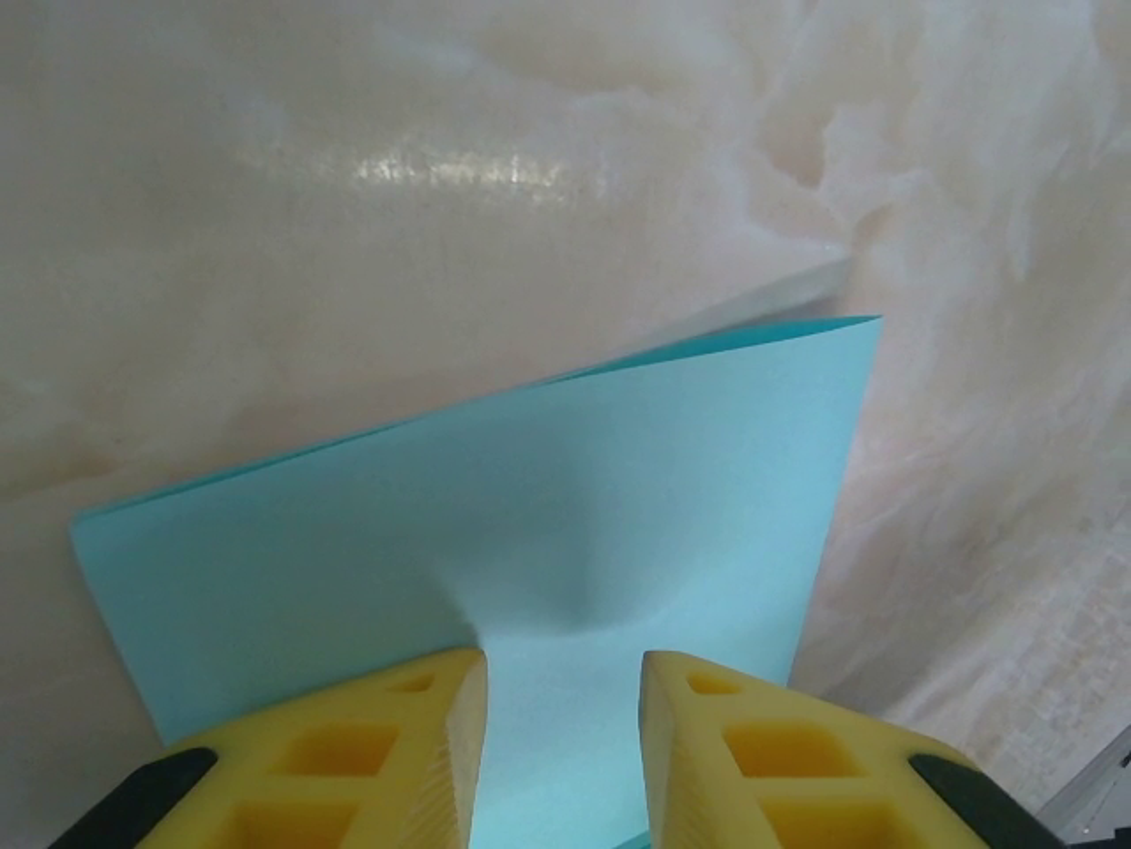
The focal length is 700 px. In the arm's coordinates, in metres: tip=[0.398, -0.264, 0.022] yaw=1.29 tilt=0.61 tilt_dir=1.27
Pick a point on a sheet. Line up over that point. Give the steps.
Sheet: pixel (531, 513)
Going straight down, the gripper lands at: (537, 659)
Gap right in the picture ≈ -0.001 m
Gap up in the picture ≈ 0.026 m
Picture right, in the arm's axes = (cos(yaw), sin(yaw)) = (cos(1.29), sin(1.29)) = (0.277, 0.961)
Picture up, in the arm's axes = (-sin(yaw), cos(yaw)) = (-0.961, 0.277)
Move = gap right · picture right + gap up · picture up = -0.001 · (0.277, 0.961) + 0.026 · (-0.961, 0.277) = (-0.025, 0.006) m
Goal = tip + move = (0.398, -0.264) + (-0.025, 0.006) = (0.373, -0.258) m
Length of the move = √((-0.025)² + 0.006²) = 0.026 m
Lined up to begin with (within 0.02 m)? 0.026 ≥ 0.02, so no
